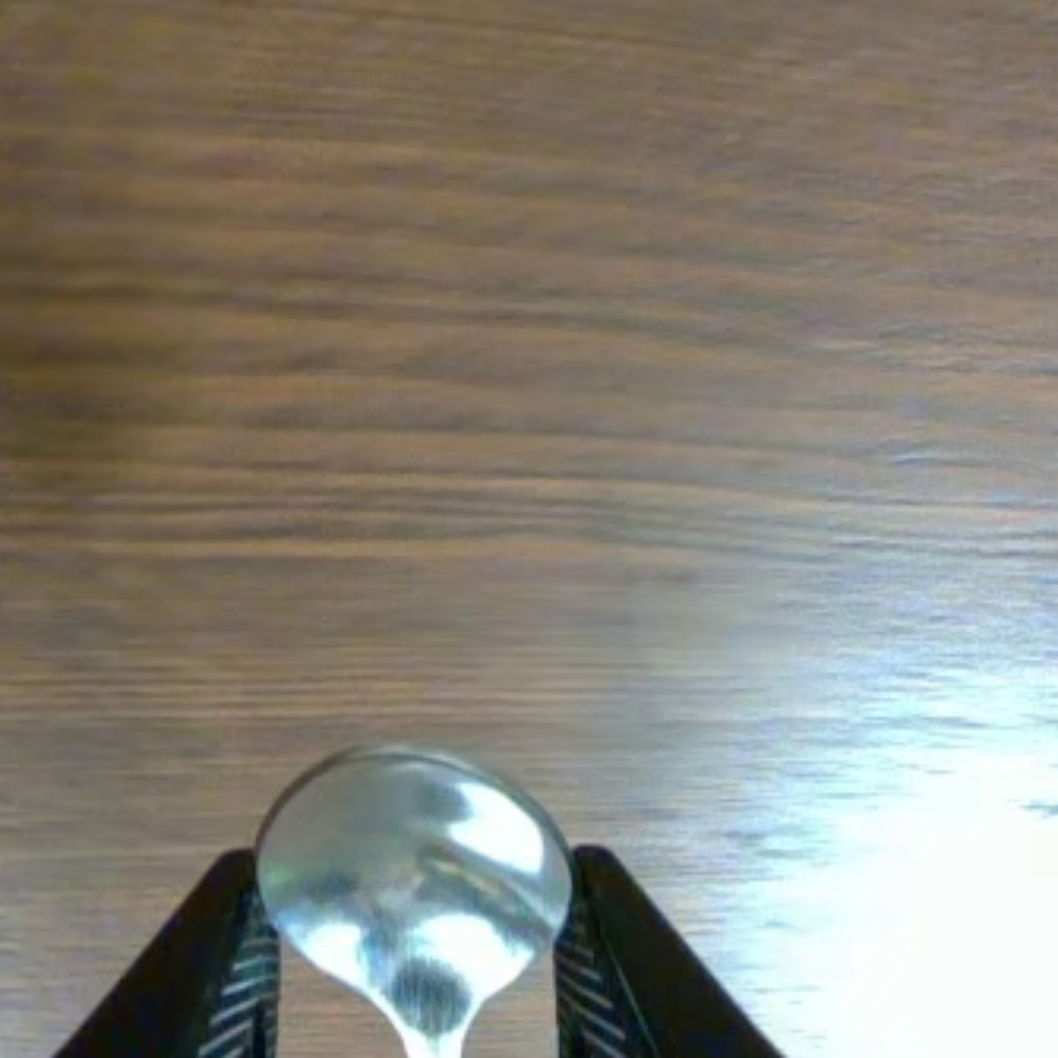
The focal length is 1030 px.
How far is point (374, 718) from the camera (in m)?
0.14
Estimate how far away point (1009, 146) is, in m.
0.13
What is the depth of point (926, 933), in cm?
16.5
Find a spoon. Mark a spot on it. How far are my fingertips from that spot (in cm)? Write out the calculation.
Where the fingertips would meet: pixel (417, 901), depth ≈ 9.5 cm
Spoon: pixel (412, 857), depth ≈ 8.6 cm
Forward = object depth - fingertip depth = 8.6 - 9.5 = -0.9 cm
Right of the fingertips ≈ 0.0 cm
Down from the fingertips ≈ -0.7 cm
Straight-line distance = √(forward² + right² + down²) = √((-0.9)² + 0.0² + (-0.7)²) = 1.1 cm
